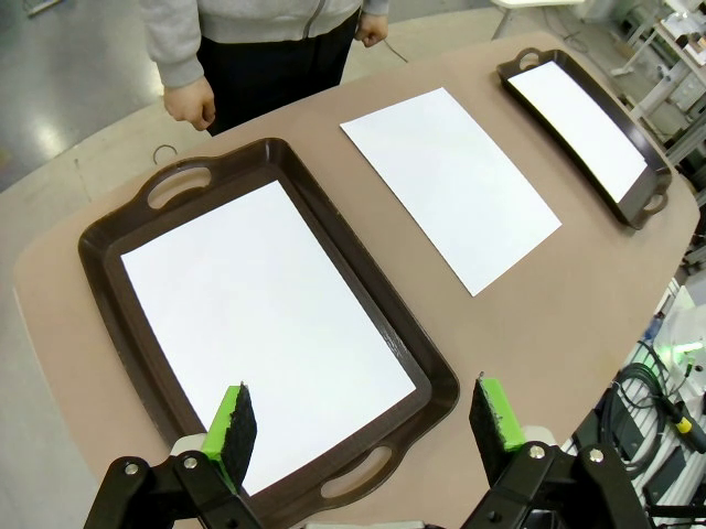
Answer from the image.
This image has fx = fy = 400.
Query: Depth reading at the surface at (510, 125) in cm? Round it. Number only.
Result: 61
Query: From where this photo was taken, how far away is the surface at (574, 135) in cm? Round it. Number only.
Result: 63
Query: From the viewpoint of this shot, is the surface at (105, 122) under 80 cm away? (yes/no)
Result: No
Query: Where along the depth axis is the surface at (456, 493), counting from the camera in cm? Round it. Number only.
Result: 39
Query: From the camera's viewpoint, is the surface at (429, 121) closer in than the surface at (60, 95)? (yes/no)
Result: Yes
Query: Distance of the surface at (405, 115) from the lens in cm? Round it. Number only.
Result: 57
